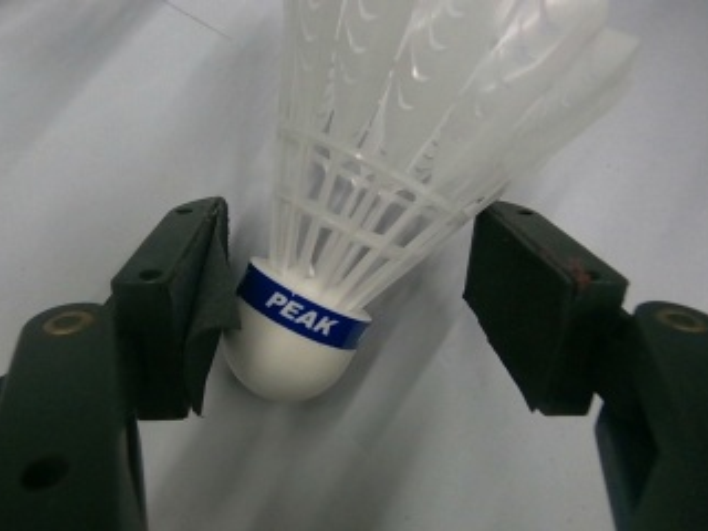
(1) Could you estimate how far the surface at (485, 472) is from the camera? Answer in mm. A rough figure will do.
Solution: 144mm
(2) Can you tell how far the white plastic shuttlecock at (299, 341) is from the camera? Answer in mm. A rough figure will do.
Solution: 99mm
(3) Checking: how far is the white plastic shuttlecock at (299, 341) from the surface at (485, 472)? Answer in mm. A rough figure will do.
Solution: 81mm
